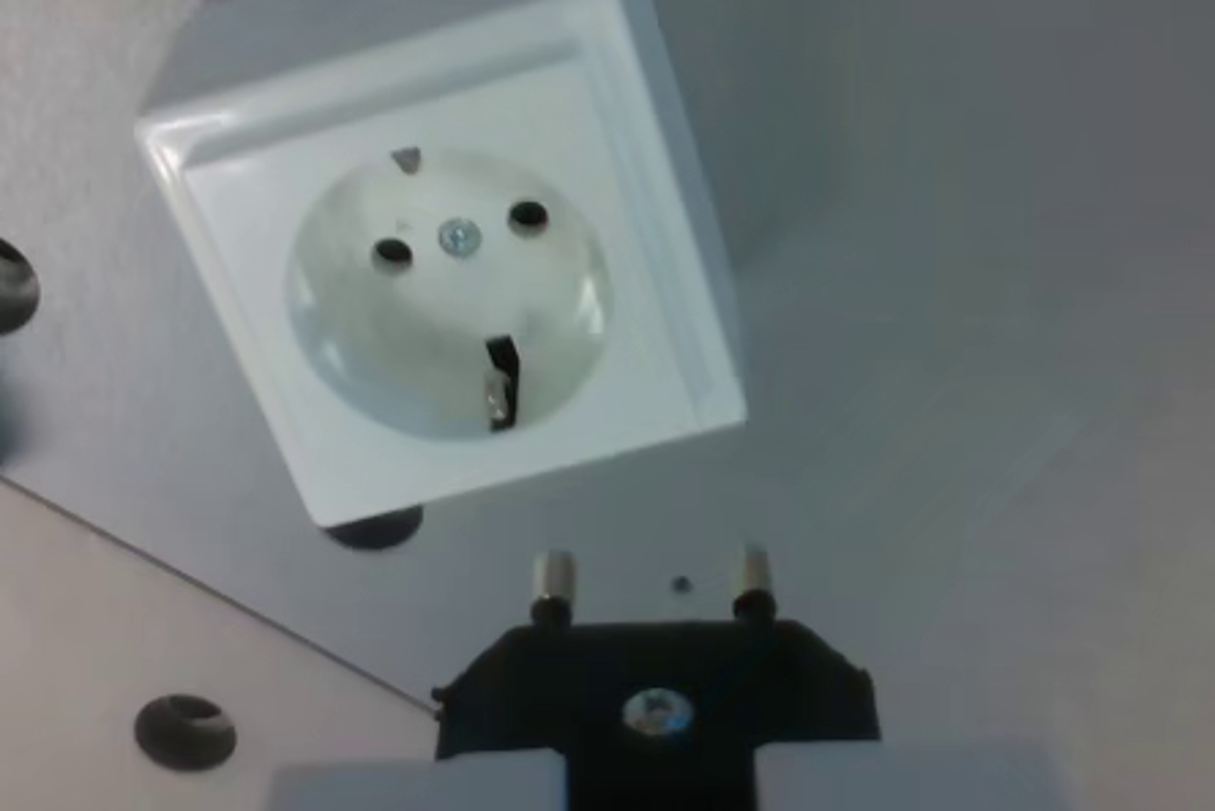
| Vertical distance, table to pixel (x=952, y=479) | 0 centimetres |
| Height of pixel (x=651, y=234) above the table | 5 centimetres |
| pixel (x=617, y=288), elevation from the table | 5 centimetres |
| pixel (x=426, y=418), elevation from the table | 5 centimetres |
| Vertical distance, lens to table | 23 centimetres |
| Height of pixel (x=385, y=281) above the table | 3 centimetres |
